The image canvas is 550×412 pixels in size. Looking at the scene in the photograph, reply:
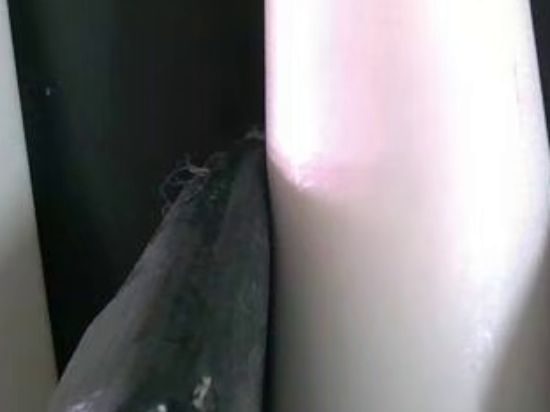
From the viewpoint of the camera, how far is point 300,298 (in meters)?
0.079

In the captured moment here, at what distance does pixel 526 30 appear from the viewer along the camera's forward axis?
3.31 inches

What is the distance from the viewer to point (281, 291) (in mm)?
82

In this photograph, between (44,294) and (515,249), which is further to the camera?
(44,294)

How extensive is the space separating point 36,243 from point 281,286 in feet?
0.183

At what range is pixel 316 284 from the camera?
77 mm

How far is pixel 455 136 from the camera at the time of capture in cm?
7.5

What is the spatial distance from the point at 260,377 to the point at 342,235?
17 mm

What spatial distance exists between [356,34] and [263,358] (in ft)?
0.121

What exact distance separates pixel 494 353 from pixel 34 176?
3.43 inches

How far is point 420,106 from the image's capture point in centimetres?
7.6

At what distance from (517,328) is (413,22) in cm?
3.5

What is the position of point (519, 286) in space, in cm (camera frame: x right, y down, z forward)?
(2.5, 0.8, 7.3)

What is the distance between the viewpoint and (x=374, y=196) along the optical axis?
0.075 m

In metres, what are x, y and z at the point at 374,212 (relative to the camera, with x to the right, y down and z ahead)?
(0.010, 0.001, 0.074)

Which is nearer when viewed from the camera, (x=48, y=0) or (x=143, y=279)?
(x=143, y=279)

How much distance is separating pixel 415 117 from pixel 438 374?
0.087 ft

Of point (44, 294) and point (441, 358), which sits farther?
point (44, 294)

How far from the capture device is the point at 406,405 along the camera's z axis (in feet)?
0.240

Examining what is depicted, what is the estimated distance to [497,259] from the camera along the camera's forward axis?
72mm

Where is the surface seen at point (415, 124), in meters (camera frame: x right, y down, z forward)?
(0.015, -0.009, 0.076)
